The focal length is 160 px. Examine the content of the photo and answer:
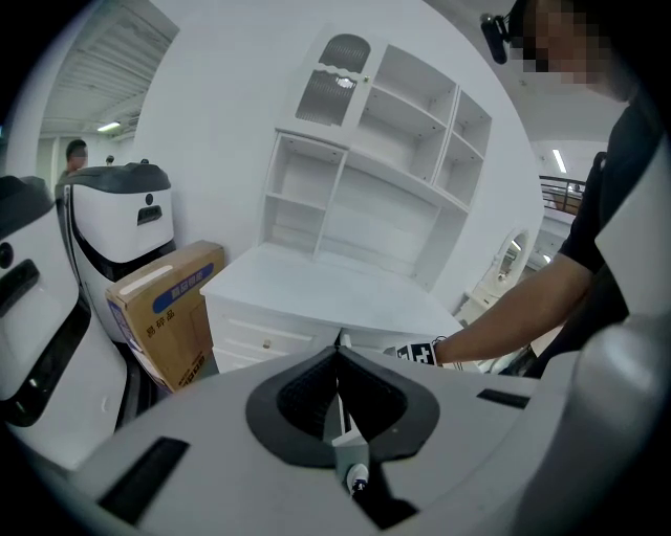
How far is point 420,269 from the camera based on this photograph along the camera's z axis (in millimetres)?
972

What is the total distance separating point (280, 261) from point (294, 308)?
288 mm

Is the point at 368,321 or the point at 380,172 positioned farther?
the point at 380,172

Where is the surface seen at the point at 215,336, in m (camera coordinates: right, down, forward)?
(-0.379, 0.215, 0.411)

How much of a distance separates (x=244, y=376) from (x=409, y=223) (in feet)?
3.443

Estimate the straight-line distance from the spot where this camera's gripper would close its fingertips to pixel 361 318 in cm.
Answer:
37.4

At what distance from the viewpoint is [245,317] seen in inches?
15.11

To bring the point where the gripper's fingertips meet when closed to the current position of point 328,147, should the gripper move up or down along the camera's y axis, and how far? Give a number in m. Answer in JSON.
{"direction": "up", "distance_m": 0.527}

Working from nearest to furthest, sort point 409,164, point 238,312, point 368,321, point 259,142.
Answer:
point 238,312
point 368,321
point 259,142
point 409,164

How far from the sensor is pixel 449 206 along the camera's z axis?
2.449 feet

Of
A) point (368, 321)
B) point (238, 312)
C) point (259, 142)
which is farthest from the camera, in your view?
point (259, 142)

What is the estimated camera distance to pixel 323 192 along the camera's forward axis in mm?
809

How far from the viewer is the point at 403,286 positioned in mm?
838

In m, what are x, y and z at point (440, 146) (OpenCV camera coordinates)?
(0.489, -0.569, 0.537)

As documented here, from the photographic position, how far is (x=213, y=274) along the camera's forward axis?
74.7cm

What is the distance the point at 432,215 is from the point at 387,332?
844mm

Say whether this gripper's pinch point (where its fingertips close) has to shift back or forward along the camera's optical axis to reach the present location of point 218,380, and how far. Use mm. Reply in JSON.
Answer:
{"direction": "back", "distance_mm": 53}

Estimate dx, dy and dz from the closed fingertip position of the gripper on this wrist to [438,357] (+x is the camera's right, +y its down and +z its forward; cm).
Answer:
(22.4, 14.4, 17.8)

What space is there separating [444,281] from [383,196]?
0.844 meters

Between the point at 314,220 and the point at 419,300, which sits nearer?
the point at 419,300

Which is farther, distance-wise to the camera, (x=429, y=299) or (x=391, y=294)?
(x=429, y=299)

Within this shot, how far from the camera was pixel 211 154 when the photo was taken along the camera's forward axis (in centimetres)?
62.5

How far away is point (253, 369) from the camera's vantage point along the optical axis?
0.238ft

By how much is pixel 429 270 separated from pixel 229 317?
1031mm

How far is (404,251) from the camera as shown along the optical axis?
3.258 ft

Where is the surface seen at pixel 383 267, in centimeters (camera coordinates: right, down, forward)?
(32.4, -1.1, 102.7)

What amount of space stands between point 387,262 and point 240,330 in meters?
0.900
